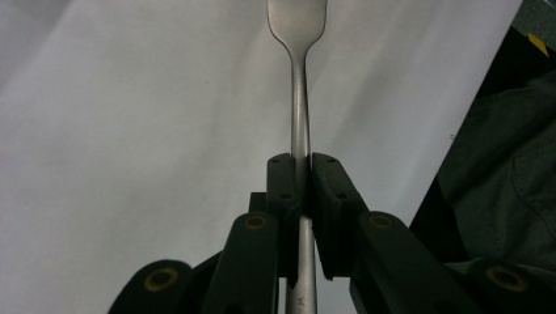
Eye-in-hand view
### From the camera, how far is the fork at x=298, y=98?
1: 13.5 cm
2: 6.3 cm
3: 9.2 cm
4: 19.9 cm
3

### So how far away from us is the surface at x=106, y=240 in this picture?
1: 9.9 cm
2: 6.9 cm
3: 14.1 cm
3

### Camera-to-surface at x=51, y=132 range?
1: 7.7 cm
2: 13.7 cm
3: 4.3 cm
2

